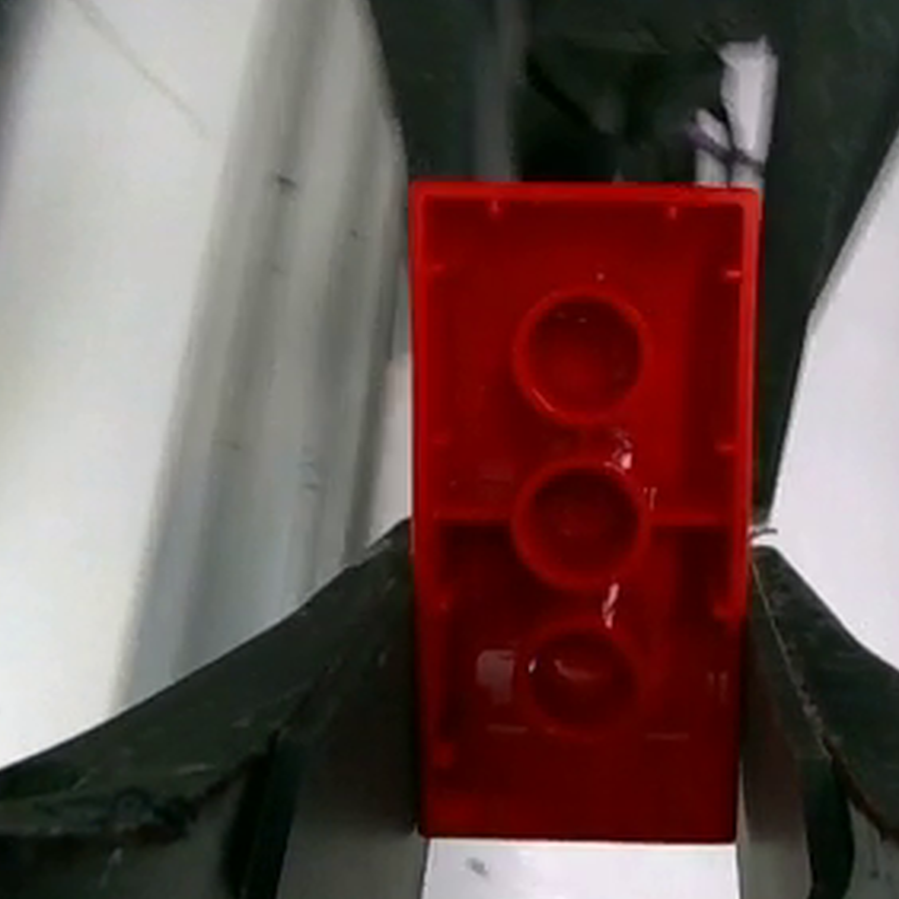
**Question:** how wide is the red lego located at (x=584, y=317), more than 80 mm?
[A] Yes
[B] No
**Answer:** B

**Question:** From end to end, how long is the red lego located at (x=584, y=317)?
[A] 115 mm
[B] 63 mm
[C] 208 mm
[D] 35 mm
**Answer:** B

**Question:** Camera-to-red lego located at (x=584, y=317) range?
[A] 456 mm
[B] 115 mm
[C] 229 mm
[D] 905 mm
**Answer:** B

